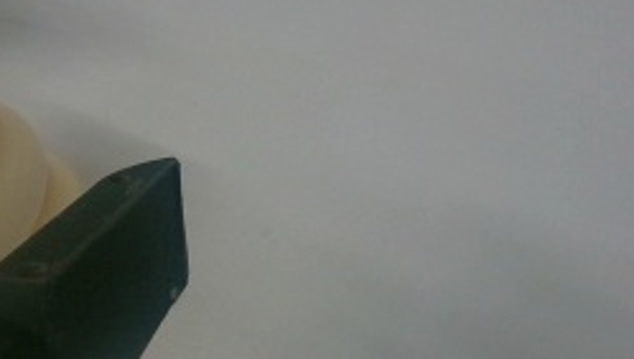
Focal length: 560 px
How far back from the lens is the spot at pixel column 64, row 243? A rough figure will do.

about 0.07 m

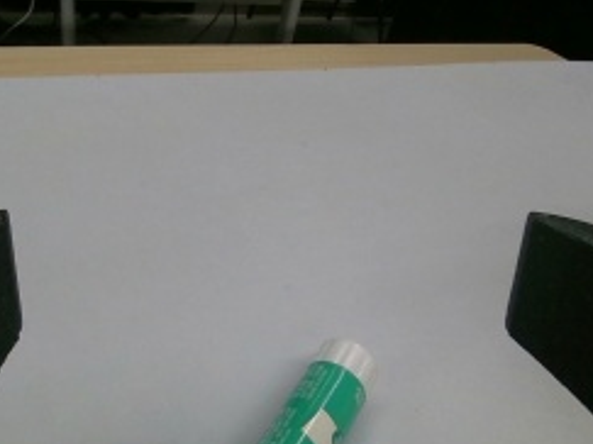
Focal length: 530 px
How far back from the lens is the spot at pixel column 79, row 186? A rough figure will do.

about 0.28 m

